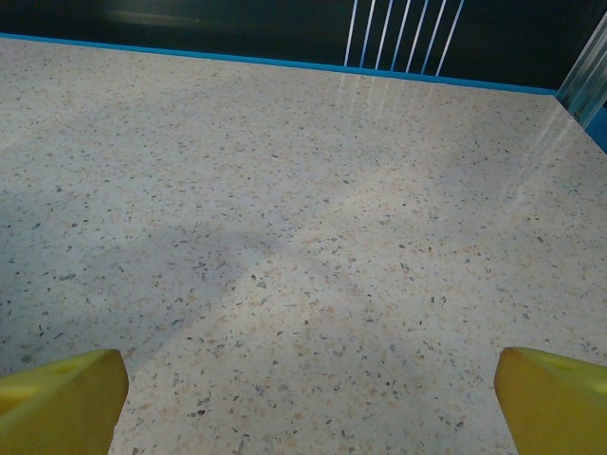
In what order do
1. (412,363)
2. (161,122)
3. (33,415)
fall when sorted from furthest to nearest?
(161,122)
(412,363)
(33,415)

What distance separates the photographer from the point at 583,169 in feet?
1.021

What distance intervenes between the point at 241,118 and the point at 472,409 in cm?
26.4

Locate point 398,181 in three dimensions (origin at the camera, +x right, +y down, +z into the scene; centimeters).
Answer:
(6.9, -3.7, 27.5)

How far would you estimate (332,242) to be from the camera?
227 mm

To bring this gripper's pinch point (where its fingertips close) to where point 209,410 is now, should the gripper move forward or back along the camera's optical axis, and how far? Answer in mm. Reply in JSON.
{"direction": "forward", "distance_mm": 62}

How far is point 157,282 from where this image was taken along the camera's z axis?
0.642 ft

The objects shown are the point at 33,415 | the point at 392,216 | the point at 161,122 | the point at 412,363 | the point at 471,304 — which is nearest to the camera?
the point at 33,415

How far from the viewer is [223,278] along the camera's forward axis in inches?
7.94

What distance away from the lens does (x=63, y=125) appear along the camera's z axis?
0.930ft

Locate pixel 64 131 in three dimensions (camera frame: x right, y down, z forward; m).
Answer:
(-0.183, -0.076, 0.279)

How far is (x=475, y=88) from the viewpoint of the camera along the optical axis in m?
0.399

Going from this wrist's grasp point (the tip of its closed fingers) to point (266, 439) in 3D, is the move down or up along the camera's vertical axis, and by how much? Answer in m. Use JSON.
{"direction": "down", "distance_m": 0.050}

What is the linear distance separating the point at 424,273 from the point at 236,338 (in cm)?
11.3

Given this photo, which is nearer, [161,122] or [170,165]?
[170,165]

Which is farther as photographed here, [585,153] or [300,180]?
[585,153]

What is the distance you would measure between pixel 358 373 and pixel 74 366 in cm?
12.4

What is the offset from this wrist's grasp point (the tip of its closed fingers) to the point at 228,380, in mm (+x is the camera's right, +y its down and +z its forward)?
(-36, 32, 72)

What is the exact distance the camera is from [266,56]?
1.424 ft

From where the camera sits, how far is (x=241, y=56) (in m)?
0.435

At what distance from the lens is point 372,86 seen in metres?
0.379

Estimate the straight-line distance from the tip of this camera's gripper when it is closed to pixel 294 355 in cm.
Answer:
8.6

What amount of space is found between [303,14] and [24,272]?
1.182ft

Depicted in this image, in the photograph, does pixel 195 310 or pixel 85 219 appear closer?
pixel 195 310

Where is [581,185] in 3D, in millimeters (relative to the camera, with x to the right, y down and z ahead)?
(222, -37, 294)

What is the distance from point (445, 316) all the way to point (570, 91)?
0.387 metres

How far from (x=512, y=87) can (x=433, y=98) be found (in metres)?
0.137
